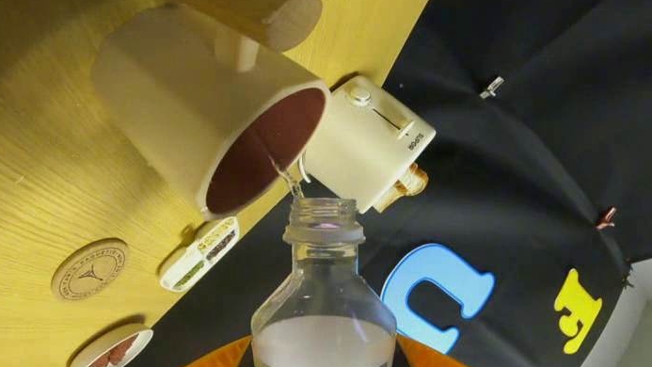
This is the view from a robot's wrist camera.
Going straight from the cream cup at (x=179, y=103) to the small white tray at (x=200, y=253) covers 35 cm.
The straight-line distance between the surface at (x=501, y=26) and the round wooden coaster at (x=89, y=270) is 120 cm.
The round wooden coaster at (x=89, y=270) is at a depth of 19 cm.
Looking through the camera, the small white tray at (x=200, y=253) is about 39 cm away.
Looking through the camera, the cream cup at (x=179, y=103) is about 9 cm away.
From where the picture was taken, the surface at (x=169, y=42) is about 9 cm away.
